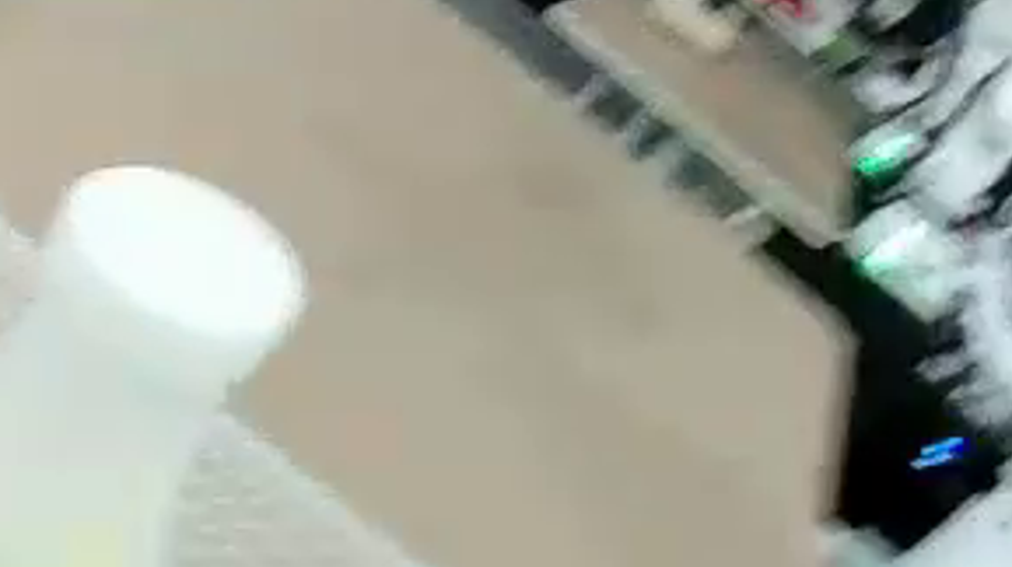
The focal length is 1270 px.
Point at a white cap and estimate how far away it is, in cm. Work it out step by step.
Location: (159, 253)
Opposite edges: (76, 188), (271, 347)
Apparent size = √((271 - 76)² + (347 - 188)²) = 252 px
Real size ≈ 5.3 cm
Distance = focal length × real size / apparent size = 1270 × 5.3 / 252 = 26.7 cm
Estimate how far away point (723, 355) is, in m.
0.92
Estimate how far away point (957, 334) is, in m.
2.01
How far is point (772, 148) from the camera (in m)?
2.10
